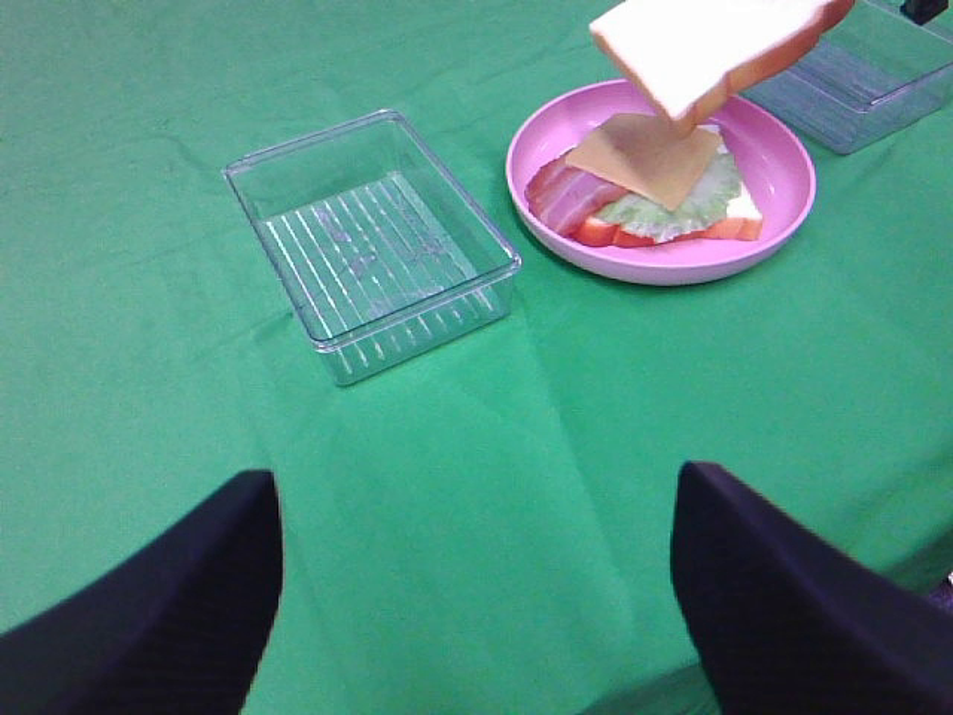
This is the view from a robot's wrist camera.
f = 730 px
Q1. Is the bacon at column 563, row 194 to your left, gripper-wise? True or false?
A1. false

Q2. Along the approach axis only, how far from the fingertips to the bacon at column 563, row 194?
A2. 40 centimetres along the approach axis.

